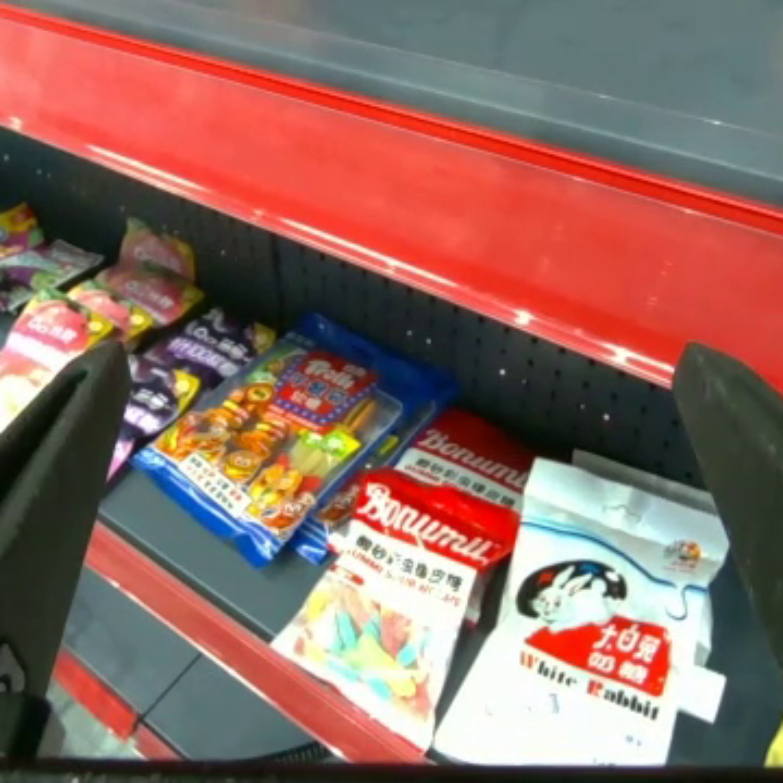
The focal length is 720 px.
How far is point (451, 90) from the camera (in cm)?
17.2
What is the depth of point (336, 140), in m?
0.18
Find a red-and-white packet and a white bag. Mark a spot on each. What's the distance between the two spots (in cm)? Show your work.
Red-and-white packet: at (412, 544), depth ≈ 51.9 cm
White bag: at (607, 631), depth ≈ 47.4 cm
Gap across the image ≈ 13.4 cm
Depth gap = 51.9 − 47.4 = 4.5 cm
Distance = √(gap across the image² + depth gap²) = √(13.4² + 4.5²) = 14.1 cm
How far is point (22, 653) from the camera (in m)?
0.09
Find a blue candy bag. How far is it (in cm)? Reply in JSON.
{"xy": [279, 425], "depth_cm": 62.7}
